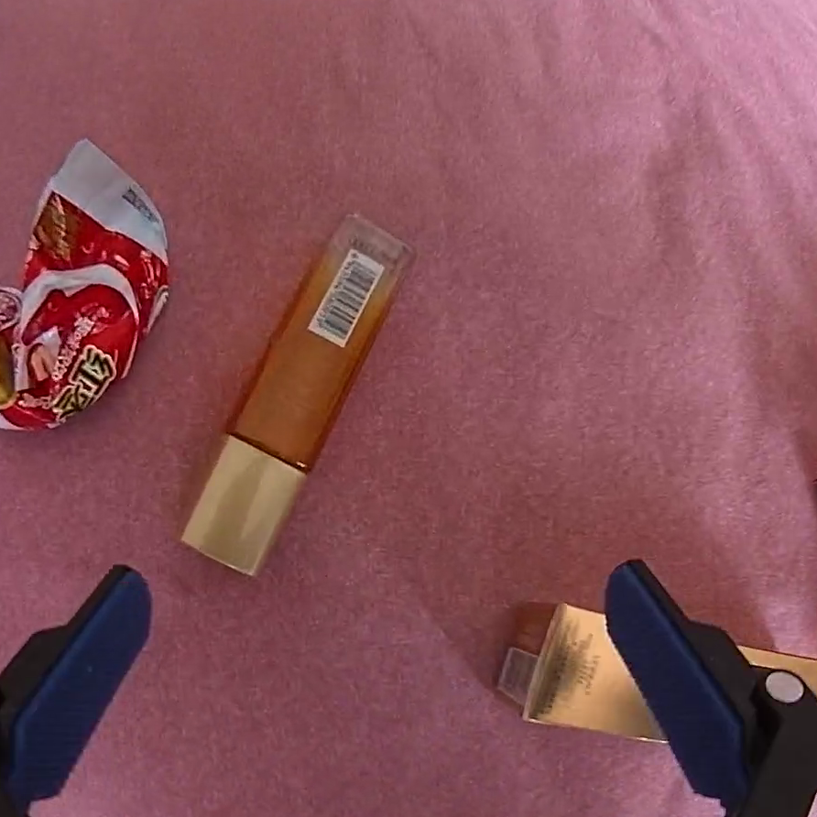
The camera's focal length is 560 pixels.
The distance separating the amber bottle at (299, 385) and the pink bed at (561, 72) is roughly 21 centimeters.
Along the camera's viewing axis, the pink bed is 23 centimeters out.
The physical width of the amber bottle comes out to 3 centimeters.
